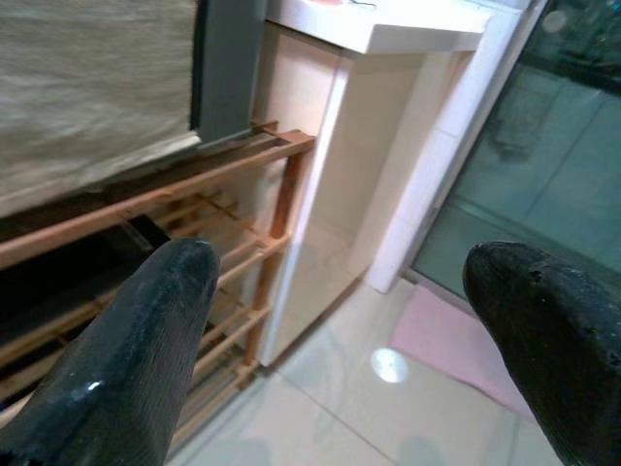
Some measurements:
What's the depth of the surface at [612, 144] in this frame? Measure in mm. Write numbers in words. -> Nine hundred thirty-five millimetres
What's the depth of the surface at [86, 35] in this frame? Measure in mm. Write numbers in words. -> Two hundred sixty-four millimetres
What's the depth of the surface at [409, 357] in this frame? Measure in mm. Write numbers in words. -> One thousand forty-four millimetres
